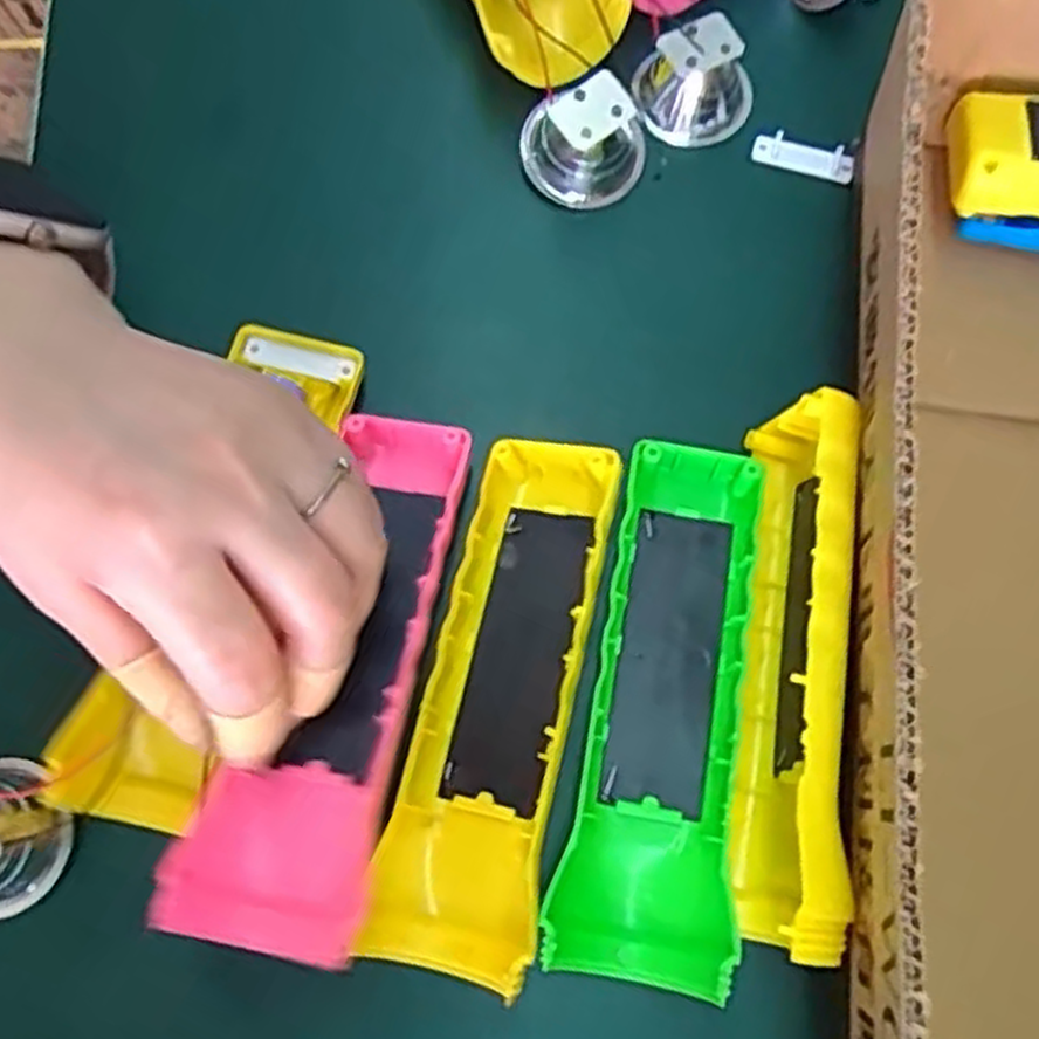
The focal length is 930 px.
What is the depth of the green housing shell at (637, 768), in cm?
27.4
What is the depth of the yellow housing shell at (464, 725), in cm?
27.2
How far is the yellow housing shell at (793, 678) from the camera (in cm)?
26.2
